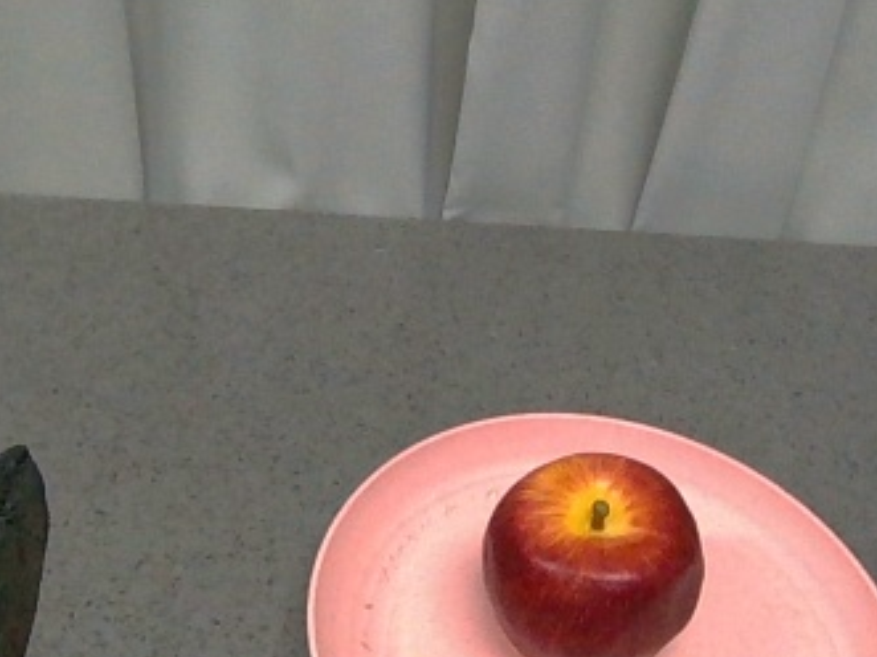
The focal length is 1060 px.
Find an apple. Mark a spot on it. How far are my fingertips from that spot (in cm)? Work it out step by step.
Where the fingertips would meet: at (484, 481), depth ≈ 10.2 cm
Apple: at (594, 544), depth ≈ 37.1 cm
Ahead = object depth − fingertip depth = 37.1 − 10.2 = 26.9 cm
Right of the fingertips ≈ 6.6 cm
Down from the fingertips ≈ 7.1 cm
Straight-line distance = √(ahead² + right² + down²) = √(26.9² + 6.6² + 7.1²) = 28.6 cm
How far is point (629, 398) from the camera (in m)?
0.562
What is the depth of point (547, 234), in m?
0.701
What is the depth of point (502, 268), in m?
0.663
